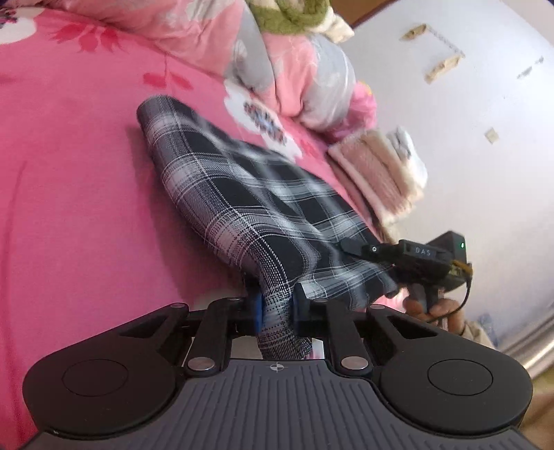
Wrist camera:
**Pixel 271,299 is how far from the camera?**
126 mm

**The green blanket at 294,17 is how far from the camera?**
404 mm

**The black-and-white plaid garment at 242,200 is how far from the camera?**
162 mm

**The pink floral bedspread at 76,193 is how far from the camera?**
136 mm

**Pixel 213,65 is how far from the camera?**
437 mm

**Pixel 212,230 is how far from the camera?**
154 mm

